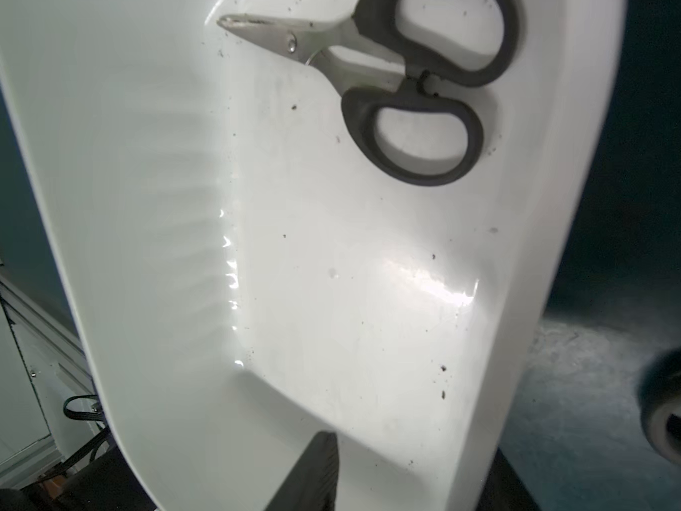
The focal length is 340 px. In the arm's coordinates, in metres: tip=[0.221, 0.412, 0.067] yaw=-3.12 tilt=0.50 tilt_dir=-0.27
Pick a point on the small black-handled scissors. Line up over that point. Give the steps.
Small black-handled scissors: at (400, 73)
Where the gripper would land: (454, 364)
Gap right in the image: about -0.023 m
Gap up in the image: about 0.100 m
Image right, in the arm's axes = (cos(yaw), sin(yaw)) = (cos(-3.12), sin(-3.12)) = (-1.000, -0.022)
Image up, in the arm's axes = (-sin(yaw), cos(yaw)) = (0.022, -1.000)
Move = gap right * image right + gap up * image up = -0.023 * (-1.000, -0.022) + 0.100 * (0.022, -1.000) = (0.025, -0.099) m
Target = tip + move = (0.221, 0.412) + (0.025, -0.099) = (0.246, 0.313) m
Length of the move = sqrt(0.025^2 + (-0.099)^2) = 0.102 m
Lined up before the move (within 0.02 m)? 0.102 >= 0.02, so no
